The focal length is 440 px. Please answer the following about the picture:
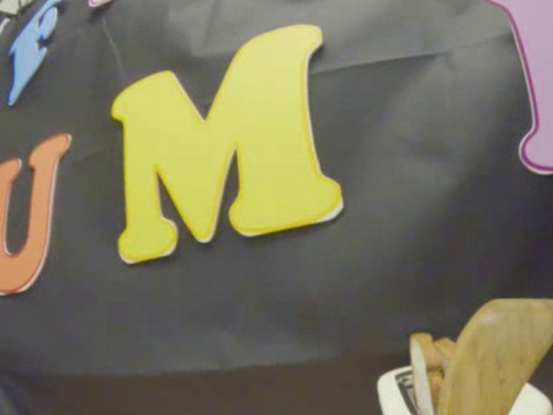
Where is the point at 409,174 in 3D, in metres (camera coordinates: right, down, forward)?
(0.146, -0.044, 0.472)

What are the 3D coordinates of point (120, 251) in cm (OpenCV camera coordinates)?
(-24.3, 5.8, 63.0)

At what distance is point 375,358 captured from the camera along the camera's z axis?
18.11 inches

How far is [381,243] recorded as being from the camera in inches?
18.61

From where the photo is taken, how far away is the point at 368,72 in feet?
1.71

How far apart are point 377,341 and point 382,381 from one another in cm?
7.5

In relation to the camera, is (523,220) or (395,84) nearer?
(523,220)

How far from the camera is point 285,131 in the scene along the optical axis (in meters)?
0.55

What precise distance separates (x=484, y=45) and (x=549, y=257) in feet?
1.00

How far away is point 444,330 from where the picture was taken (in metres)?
0.44

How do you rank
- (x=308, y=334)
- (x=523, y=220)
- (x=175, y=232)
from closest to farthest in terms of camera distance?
(x=523, y=220), (x=308, y=334), (x=175, y=232)

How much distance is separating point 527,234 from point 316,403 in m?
0.34

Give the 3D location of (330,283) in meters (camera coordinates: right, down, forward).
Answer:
(0.062, 0.096, 0.490)

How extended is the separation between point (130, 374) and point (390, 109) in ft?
1.76

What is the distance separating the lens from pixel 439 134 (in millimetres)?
465

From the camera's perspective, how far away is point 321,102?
53.8 centimetres

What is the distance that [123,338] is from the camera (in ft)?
1.96

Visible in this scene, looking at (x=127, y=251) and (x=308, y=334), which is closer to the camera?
(x=308, y=334)

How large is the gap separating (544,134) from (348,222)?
0.25 metres

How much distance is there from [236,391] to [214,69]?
499 mm

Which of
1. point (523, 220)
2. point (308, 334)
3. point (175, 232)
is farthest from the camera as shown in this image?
point (175, 232)

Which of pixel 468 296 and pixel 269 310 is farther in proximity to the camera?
pixel 269 310

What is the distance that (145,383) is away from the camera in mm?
571
